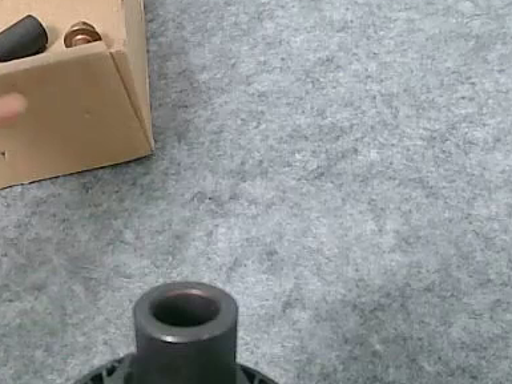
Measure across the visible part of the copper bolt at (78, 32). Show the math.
True size ~ 1.7 cm
Opposite edges: (65, 36), (96, 29)
Apparent size = sqrt((96 - 65)**2 + (36 - 29)**2) = 32 px
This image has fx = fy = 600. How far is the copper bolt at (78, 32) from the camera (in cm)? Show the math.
Distance = focal length * true size / apparent size = 600 * 1.7 / 32 = 31.9 cm
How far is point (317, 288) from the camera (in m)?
0.249
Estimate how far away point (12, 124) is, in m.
0.268
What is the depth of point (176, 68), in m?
0.327
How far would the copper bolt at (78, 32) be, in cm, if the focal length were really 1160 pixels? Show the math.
Distance = focal length * true size / apparent size = 1160 * 1.7 / 32 = 61.6 cm
